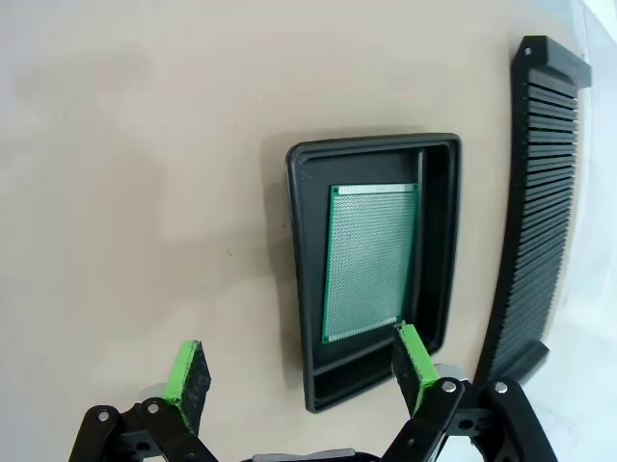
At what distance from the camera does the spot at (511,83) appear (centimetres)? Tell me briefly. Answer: About 28.9cm from the camera.
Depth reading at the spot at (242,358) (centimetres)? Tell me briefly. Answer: Close to 22.0cm.
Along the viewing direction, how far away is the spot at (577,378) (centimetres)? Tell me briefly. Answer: It's roughly 117.8cm from the lens.
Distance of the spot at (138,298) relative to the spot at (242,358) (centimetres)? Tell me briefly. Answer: Somewhere around 8.2cm.
